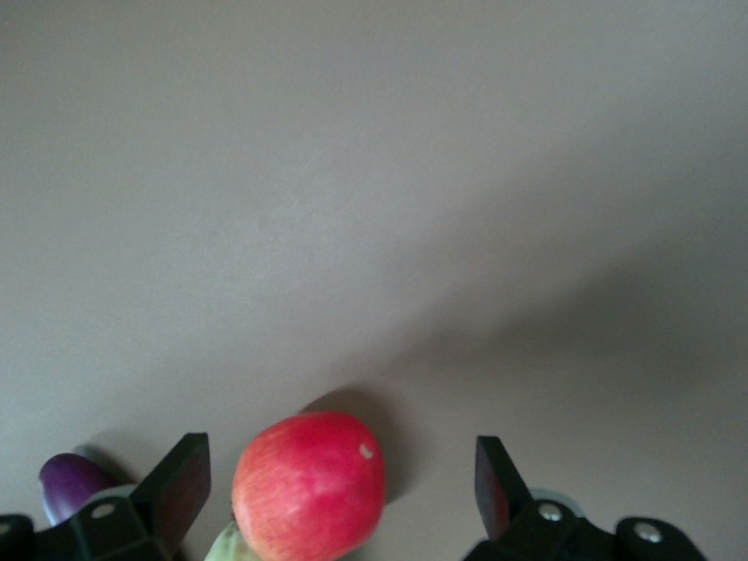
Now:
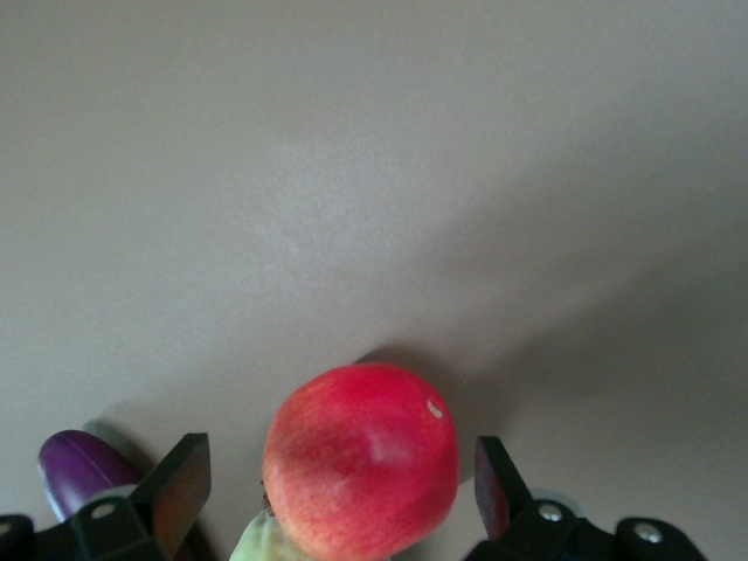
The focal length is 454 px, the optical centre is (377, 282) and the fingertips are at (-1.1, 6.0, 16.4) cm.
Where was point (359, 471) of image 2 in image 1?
[304, 502]
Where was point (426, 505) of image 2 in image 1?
[355, 527]
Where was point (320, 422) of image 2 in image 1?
[277, 463]
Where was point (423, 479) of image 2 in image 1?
[353, 506]
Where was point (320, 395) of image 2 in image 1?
[277, 442]
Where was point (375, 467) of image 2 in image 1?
[316, 498]
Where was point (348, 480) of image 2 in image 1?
[296, 509]
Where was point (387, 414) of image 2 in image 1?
[328, 457]
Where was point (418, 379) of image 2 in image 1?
[356, 426]
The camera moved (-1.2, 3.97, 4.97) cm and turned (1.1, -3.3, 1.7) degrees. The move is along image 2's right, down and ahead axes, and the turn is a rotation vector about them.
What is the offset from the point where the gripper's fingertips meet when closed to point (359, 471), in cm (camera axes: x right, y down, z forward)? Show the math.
Same point in image 1: (304, 502)
Lens distortion: small
Without the rotation = (304, 502) rotated by (-1.1, 3.3, -1.7) degrees = (337, 513)
Disparity in y = 513 - 471 = 42 px
Pixels from centre = 513 - 282 = 231 px
Depth = (focal length * move down - pixels from centre * move ahead) / disparity = (454 * 3.97 - 231 * 4.97) / 42 = (1802.38 - 1148.07) / 42 = 654.31 / 42 = 15.6 cm
Right of the camera = (x - centre x) * depth / focal length = (359 - 377) * 15.6 / 454 = -0.6 cm
Down from the camera = (y - centre y) * depth / focal length = (471 - 282) * 15.6 / 454 = 6.5 cm
Offset = (right, down, depth) - fingertips = (-0.6, 6.5, 15.6) - (-1.1, 6.0, 16.4) = (0.5, 0.5, -0.8) cm
Between the fingers? yes
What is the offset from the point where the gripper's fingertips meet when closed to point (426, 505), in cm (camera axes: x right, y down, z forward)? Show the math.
Same point in image 1: (355, 527)
Lens distortion: small
Without the rotation = (355, 527) rotated by (-1.1, 3.3, -1.7) degrees = (389, 538)
Disparity in x = 389 - 426 = -37 px
Pixels from centre = 389 - 377 = 12 px
Depth = (focal length * move right - pixels from centre * move ahead) / disparity = (454 * (-1.2) - 12 * 4.97) / (-37) = (-544.8 - 59.64) / (-37) = -604.44 / (-37) = 16.3 cm
Right of the camera = (x - centre x) * depth / focal length = (426 - 377) * 16.3 / 454 = 1.8 cm
Down from the camera = (y - centre y) * depth / focal length = (505 - 282) * 16.3 / 454 = 8.0 cm
Offset = (right, down, depth) - fingertips = (1.8, 8.0, 16.3) - (-1.1, 6.0, 16.4) = (2.9, 2.0, -0.1) cm
Between the fingers? no
